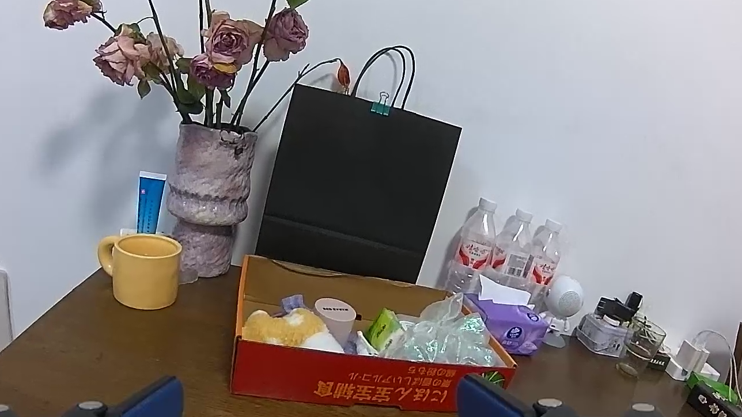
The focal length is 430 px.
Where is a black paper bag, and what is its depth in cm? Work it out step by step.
Location: (360, 191)
Edge pixels: (274, 167), (439, 211)
Apparent size = √((439 − 274)² + (211 − 167)²) = 171 px
Actual size ≈ 25.5 cm
Distance from the camera = focal length × actual size / apparent size = 430 × 25.5 / 171 = 64.1 cm
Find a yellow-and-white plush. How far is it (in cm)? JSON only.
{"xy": [285, 329], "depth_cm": 48.7}
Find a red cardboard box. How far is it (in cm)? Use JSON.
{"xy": [371, 393], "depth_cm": 45.5}
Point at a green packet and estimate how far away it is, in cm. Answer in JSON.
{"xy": [384, 326], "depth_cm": 57.6}
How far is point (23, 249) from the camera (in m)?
0.795
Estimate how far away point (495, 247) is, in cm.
73.2
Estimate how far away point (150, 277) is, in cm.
53.4
